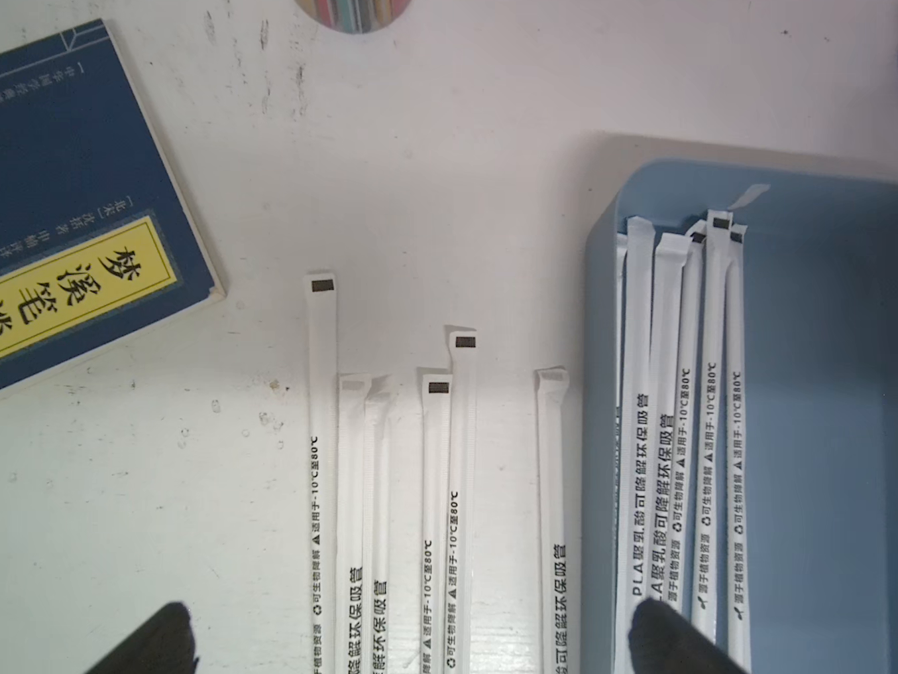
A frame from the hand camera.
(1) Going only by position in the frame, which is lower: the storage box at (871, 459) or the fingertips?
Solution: the fingertips
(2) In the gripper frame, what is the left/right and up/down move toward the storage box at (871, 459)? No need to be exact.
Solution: right by 9 inches; down by 2 inches
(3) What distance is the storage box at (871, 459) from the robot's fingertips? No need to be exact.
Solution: 11 inches
